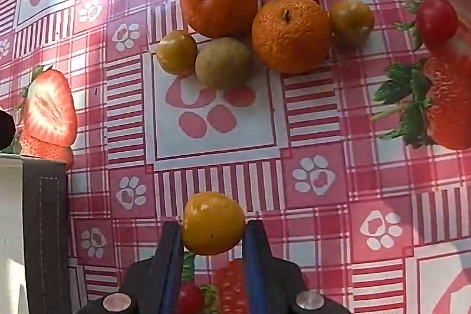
**Question:** Teleop here, how wide is the yellow cherry tomato at (214, 222) so I can set the jaws (cm)? Tell me briefly.
**Answer:** The yellow cherry tomato at (214, 222): about 2.1 centimetres.

**Question:** Find the distance between the red cherry tomato at (437, 19) and the camera. Answer in cm. Tell me briefly.
**Answer:** 13.6 centimetres from the camera.

**Question:** From the camera, how far is the yellow cherry tomato at (214, 222) (cm)? Tell me briefly.
**Answer:** Estimated at 11.5 centimetres.

**Question:** Does the green fruit at (224, 62) fit in 5.9 centimetres of space side to side?
**Answer:** yes

